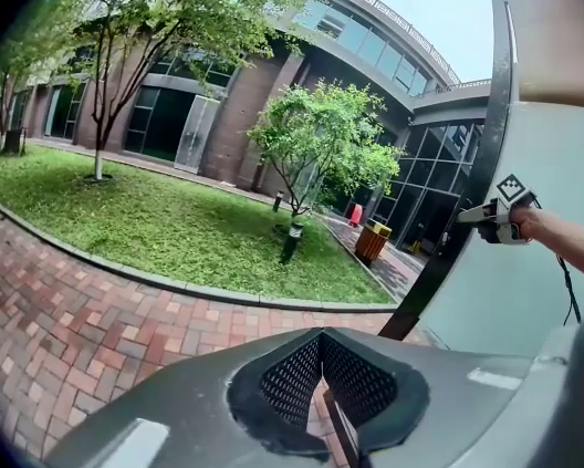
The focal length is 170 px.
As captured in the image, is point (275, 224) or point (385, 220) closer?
point (275, 224)

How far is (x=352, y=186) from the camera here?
244.2 cm

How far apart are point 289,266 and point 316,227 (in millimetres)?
2378

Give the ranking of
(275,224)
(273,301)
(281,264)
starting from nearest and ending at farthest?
1. (273,301)
2. (281,264)
3. (275,224)

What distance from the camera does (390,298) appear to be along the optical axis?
2008 millimetres

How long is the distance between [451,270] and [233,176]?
626.5cm

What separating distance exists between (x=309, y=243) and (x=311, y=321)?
5.751 feet

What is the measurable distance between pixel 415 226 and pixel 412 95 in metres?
5.314

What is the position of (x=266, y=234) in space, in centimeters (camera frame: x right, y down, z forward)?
(-43.1, 0.0, 276.9)

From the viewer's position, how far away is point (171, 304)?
41.30 inches

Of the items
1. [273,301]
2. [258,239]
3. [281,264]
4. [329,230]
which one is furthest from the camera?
[329,230]

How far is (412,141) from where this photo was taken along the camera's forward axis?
5083 millimetres

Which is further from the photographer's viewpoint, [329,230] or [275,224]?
[329,230]

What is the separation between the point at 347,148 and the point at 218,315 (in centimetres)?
253.9

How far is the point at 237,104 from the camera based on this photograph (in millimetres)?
4749

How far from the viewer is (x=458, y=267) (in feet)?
1.086

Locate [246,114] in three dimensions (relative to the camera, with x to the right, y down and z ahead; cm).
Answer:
(-163.4, -396.5, 490.2)

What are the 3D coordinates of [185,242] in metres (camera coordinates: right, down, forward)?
(-1.205, 0.095, 1.761)

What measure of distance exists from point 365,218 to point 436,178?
3.115 m

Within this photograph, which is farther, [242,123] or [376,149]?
[242,123]

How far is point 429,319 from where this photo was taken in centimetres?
37.4

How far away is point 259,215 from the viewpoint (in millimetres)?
3560

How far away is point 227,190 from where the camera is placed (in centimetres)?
470.6
